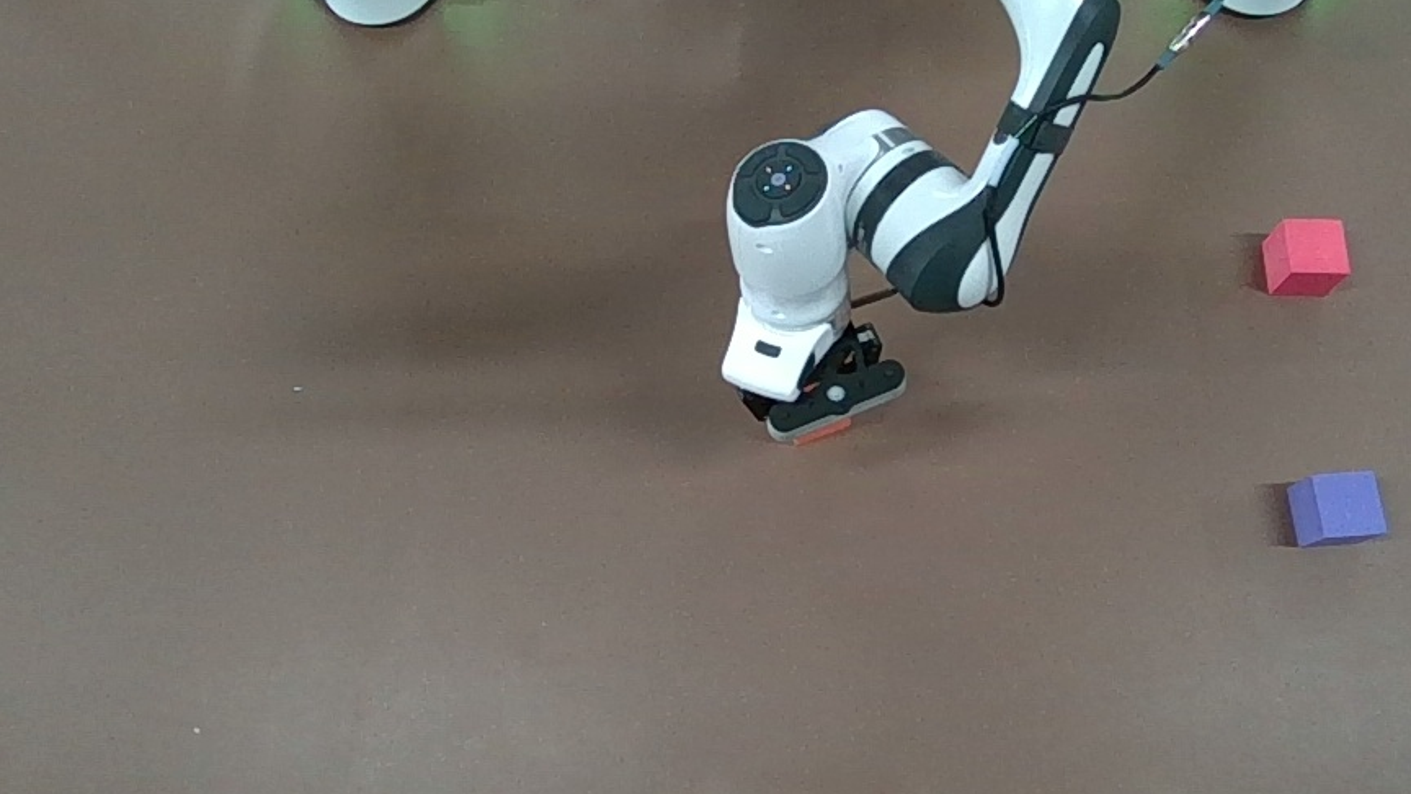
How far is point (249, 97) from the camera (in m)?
1.257
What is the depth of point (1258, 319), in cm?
114.6
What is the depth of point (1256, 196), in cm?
119.4
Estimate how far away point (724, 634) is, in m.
1.039
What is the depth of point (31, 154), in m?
1.240
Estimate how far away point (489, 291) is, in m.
1.168
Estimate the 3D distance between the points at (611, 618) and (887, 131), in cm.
54.8
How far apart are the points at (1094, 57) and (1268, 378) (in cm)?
52.8
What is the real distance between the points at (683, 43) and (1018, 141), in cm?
64.5
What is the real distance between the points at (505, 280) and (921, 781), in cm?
66.9
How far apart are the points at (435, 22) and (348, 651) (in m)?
0.730
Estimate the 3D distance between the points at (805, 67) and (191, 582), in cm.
84.3
